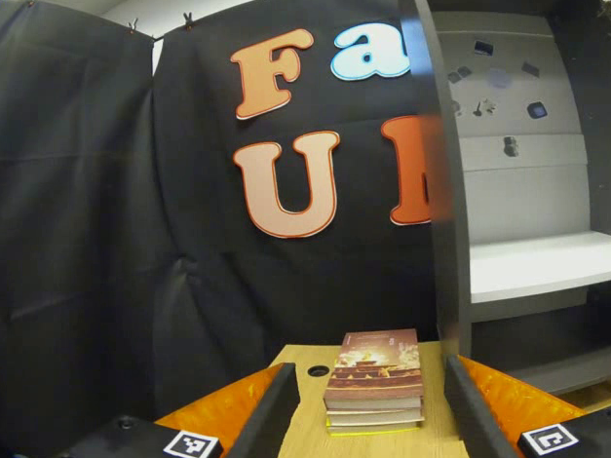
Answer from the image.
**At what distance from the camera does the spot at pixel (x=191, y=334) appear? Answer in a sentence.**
The distance between the lens and the spot at pixel (x=191, y=334) is 94.9 cm.

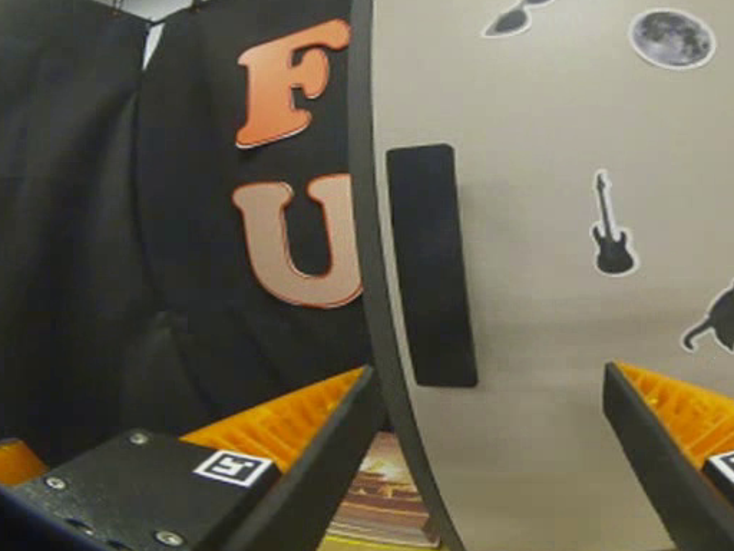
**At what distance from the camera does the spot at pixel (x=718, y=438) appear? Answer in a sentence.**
The distance between the lens and the spot at pixel (x=718, y=438) is 7.5 cm.

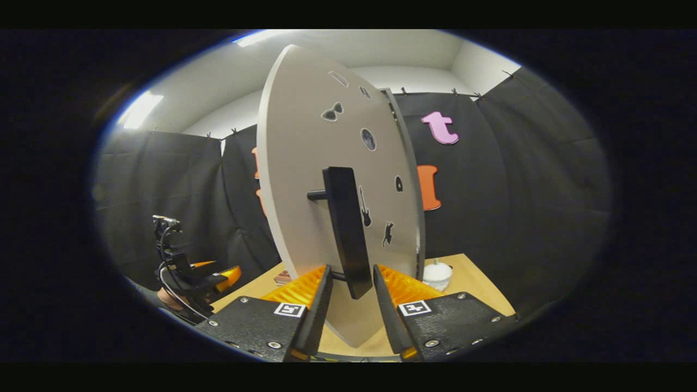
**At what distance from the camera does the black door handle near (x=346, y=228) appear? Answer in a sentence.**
The distance between the lens and the black door handle near (x=346, y=228) is 12.7 cm.

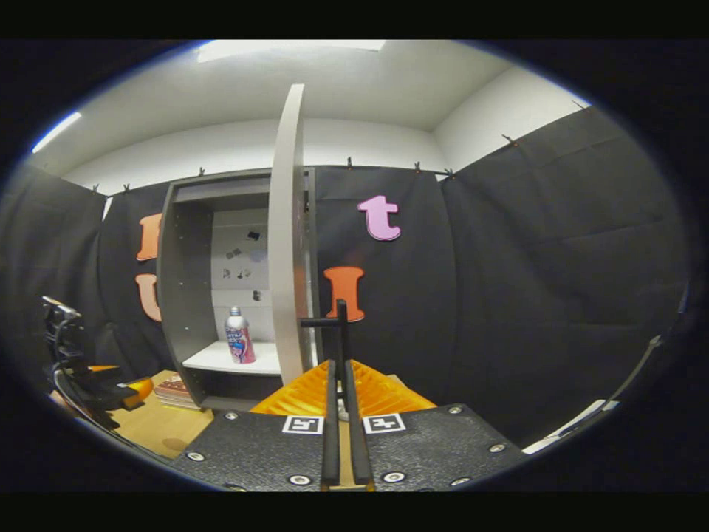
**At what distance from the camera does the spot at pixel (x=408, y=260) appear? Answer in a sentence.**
The distance between the lens and the spot at pixel (x=408, y=260) is 94.6 cm.

